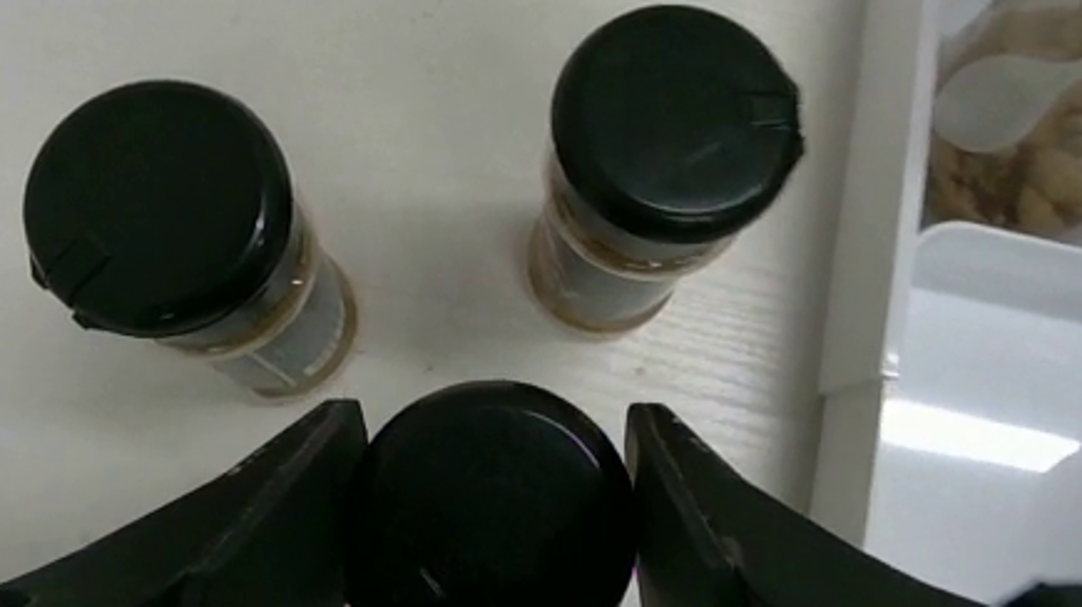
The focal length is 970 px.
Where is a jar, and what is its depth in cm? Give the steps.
Location: (170, 230)
Edge pixels: (157, 342), (248, 110)
Size in the image = √((248 − 157)² + (342 − 110)²) = 249 px
Real size ≈ 3.9 cm
Distance from the camera = focal length × real size / size in the image = 970 × 3.9 / 249 = 15.2 cm
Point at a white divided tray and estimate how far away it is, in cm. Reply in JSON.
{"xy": [1053, 414], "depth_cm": 25.4}
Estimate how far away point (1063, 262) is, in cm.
23.0
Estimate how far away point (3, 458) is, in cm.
24.0
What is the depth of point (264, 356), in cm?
19.2
